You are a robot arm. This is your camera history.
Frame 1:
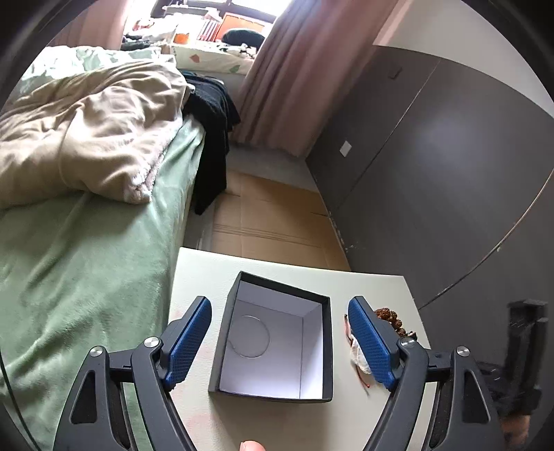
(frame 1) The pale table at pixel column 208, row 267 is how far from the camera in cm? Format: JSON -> {"estimate_cm": 25.3}
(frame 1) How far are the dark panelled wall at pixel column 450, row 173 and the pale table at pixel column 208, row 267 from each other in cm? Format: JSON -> {"estimate_cm": 85.0}
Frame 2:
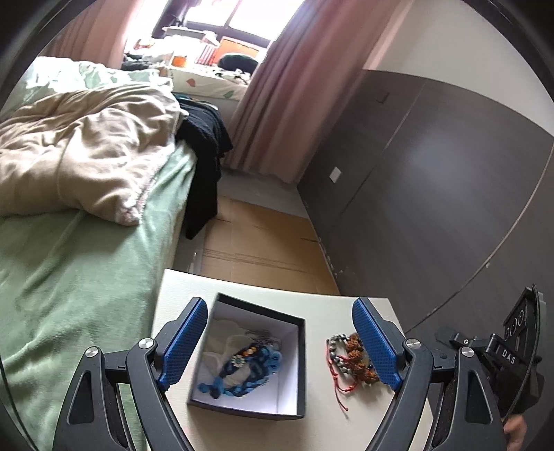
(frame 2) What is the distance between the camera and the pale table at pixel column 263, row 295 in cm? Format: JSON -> {"estimate_cm": 30.5}
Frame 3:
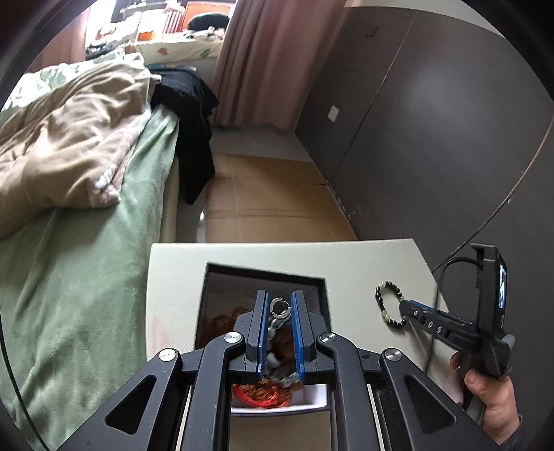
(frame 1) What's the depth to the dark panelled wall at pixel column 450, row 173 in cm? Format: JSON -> {"estimate_cm": 57.7}
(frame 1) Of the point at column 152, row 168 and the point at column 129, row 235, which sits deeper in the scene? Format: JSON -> {"estimate": "point at column 152, row 168"}
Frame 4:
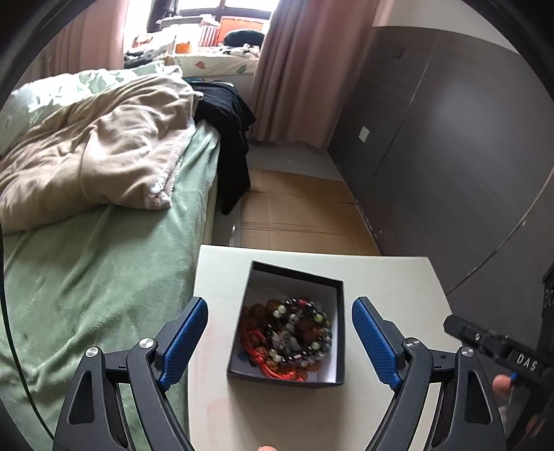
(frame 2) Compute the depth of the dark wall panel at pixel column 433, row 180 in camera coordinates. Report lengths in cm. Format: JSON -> {"estimate_cm": 65.8}
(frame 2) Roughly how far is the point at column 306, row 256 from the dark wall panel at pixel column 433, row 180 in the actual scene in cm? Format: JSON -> {"estimate_cm": 75.6}
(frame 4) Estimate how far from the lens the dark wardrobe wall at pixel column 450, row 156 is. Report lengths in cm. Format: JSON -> {"estimate_cm": 56.6}
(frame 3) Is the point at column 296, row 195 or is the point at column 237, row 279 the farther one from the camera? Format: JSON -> {"estimate": "point at column 296, row 195"}
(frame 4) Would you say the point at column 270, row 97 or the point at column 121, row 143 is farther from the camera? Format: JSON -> {"estimate": "point at column 270, row 97"}
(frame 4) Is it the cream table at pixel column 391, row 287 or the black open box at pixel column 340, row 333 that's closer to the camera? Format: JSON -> {"estimate": "black open box"}
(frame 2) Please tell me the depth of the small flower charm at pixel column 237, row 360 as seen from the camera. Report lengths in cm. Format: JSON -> {"estimate_cm": 19.5}
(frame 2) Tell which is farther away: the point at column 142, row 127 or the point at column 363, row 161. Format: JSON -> {"estimate": "point at column 363, row 161"}
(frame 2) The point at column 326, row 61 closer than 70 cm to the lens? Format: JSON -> {"estimate": false}
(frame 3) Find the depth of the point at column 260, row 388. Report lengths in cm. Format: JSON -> {"estimate_cm": 14.3}
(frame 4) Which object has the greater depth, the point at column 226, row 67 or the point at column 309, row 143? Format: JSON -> {"estimate": "point at column 309, row 143"}
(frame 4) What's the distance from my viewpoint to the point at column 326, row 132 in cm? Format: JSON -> {"estimate_cm": 143.5}
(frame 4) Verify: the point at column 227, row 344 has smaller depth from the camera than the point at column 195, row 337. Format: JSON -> {"estimate": false}
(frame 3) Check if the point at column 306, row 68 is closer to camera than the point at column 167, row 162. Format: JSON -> {"estimate": false}
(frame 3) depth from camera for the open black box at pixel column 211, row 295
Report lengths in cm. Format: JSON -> {"estimate_cm": 17.2}
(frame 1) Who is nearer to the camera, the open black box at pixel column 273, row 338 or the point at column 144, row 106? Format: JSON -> {"estimate": "open black box at pixel column 273, row 338"}
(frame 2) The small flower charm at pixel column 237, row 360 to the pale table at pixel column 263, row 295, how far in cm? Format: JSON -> {"estimate_cm": 12.1}
